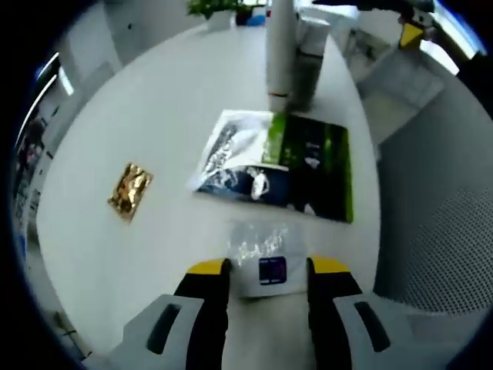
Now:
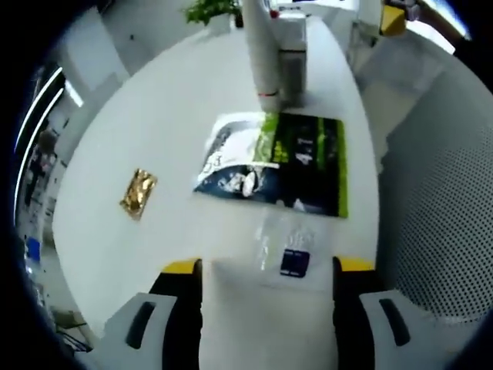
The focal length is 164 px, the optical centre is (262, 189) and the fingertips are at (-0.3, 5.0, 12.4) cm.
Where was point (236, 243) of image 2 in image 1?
[242, 247]
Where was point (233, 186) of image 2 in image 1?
[240, 188]
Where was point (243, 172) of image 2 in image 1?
[251, 173]
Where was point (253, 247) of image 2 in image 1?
[260, 251]
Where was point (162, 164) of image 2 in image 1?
[156, 160]
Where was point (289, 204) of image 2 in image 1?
[300, 208]
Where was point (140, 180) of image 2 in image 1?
[133, 176]
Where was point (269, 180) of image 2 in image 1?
[279, 183]
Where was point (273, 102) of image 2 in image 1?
[281, 104]
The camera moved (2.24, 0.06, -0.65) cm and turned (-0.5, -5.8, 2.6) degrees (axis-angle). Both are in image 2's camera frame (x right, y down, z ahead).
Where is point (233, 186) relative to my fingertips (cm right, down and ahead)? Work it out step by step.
Match in image 1: (240, 188)
Lens distortion: small
Without the rotation = (240, 188) rotated by (0.5, 5.8, -2.6) degrees = (257, 187)
Shift in x = 257 - 233 = 24 px
Pixels from centre = 257 - 262 = -5 px
Depth = (focal length * move right - pixels from centre * move ahead) / shift = (164 * 2.24 - (-5) * (-0.65)) / 24 = (367.36 - 3.25) / 24 = 364.11 / 24 = 15.2 cm
Right of the camera = (x - centre x) * depth / focal length = (233 - 262) * 15.2 / 164 = -2.7 cm
Down from the camera = (y - centre y) * depth / focal length = (186 - 189) * 15.2 / 164 = -0.3 cm
From the fingertips = (right, down, depth) - fingertips = (-2.7, -0.3, 15.2) - (-0.3, 5.0, 12.4) = (-2.4, -5.3, 2.8) cm
Would the fingertips close on that exact spot? no
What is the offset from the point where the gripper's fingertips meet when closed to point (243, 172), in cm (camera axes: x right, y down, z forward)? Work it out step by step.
Match in image 1: (251, 173)
Lens distortion: small
Without the rotation = (251, 173) rotated by (0.5, 5.8, -2.6) degrees = (267, 172)
Shift in x = 267 - 243 = 24 px
Pixels from centre = 267 - 262 = 5 px
Depth = (focal length * move right - pixels from centre * move ahead) / shift = (164 * 2.24 - 5 * (-0.65)) / 24 = (367.36 - (-3.25)) / 24 = 370.61 / 24 = 15.4 cm
Right of the camera = (x - centre x) * depth / focal length = (243 - 262) * 15.4 / 164 = -1.8 cm
Down from the camera = (y - centre y) * depth / focal length = (172 - 189) * 15.4 / 164 = -1.6 cm
From the fingertips = (right, down, depth) - fingertips = (-1.8, -1.6, 15.4) - (-0.3, 5.0, 12.4) = (-1.5, -6.6, 3.0) cm
Would the fingertips close on that exact spot? no
